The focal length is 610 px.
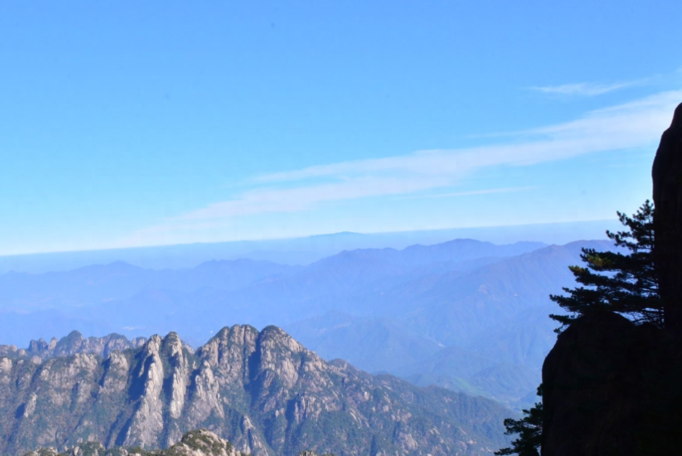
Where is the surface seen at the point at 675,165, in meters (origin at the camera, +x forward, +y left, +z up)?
(29.94, -15.65, 2.92)

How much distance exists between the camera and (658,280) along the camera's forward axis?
3041cm

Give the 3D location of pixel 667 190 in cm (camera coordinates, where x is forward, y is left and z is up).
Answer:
(2996, -1528, 175)

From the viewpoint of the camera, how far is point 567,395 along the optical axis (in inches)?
1174

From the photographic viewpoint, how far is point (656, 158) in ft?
103

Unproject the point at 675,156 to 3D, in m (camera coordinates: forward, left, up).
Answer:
(30.18, -15.76, 3.39)

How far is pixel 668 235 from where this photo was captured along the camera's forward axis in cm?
2864

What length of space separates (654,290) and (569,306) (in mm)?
4238

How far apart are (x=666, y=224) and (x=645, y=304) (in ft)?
12.8

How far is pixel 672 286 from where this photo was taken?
1126 inches

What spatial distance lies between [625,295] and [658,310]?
155 cm

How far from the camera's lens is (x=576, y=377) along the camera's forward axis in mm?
28725

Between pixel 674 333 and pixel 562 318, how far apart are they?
7453 mm

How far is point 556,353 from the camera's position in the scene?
32836mm

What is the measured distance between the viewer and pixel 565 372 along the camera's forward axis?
101ft

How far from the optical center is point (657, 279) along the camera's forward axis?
30.6 metres
